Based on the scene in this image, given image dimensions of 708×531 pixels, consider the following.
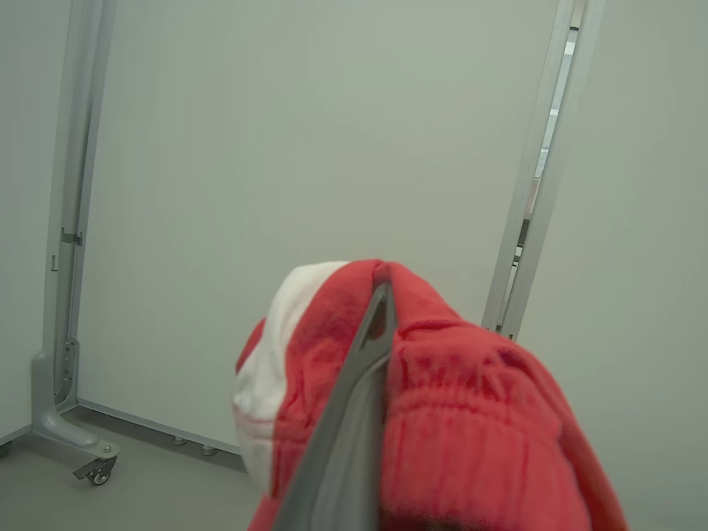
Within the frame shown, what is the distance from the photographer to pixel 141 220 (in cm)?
86.8

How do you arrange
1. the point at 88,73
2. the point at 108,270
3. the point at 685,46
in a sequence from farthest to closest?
the point at 108,270
the point at 88,73
the point at 685,46

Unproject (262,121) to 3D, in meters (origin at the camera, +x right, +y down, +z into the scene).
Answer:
(-0.192, -0.306, 0.785)

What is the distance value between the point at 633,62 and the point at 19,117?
1143 millimetres

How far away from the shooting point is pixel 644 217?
648mm

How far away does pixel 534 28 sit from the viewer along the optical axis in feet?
2.168

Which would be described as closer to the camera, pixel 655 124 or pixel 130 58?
pixel 655 124

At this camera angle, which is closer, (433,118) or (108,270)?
(433,118)

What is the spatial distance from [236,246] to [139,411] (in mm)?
489

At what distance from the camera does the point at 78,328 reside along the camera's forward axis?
3.067 feet

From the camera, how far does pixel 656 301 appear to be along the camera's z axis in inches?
25.75

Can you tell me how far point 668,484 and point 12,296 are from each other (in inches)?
54.14

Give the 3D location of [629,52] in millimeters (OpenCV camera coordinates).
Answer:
(530, -412, 631)

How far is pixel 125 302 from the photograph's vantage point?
0.899 meters

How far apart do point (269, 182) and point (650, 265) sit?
79.8 centimetres

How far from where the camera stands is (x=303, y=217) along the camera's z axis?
2.593 feet

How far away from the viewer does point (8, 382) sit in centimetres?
75.7

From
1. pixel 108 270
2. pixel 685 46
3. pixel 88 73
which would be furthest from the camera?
pixel 108 270

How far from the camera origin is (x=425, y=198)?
2.411 ft

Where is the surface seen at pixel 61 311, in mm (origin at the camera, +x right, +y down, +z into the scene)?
(-672, 107, 875)

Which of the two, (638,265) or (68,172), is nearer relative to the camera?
(638,265)

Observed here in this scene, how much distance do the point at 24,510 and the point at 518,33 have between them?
52.28 inches

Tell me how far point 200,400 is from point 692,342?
1071 millimetres
